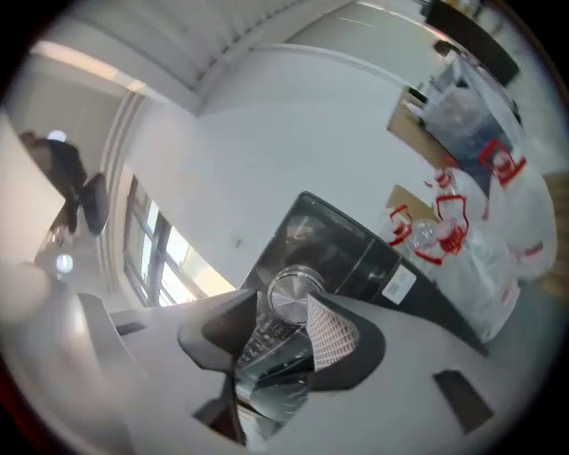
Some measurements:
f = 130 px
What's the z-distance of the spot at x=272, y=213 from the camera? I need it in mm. 970
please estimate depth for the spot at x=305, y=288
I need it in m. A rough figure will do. 0.13
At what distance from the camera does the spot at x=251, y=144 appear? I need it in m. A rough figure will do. 0.96
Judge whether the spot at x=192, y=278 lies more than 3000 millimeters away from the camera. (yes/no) No.
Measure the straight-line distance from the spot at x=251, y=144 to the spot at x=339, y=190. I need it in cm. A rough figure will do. 77
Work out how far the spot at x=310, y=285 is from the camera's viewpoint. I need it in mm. 127
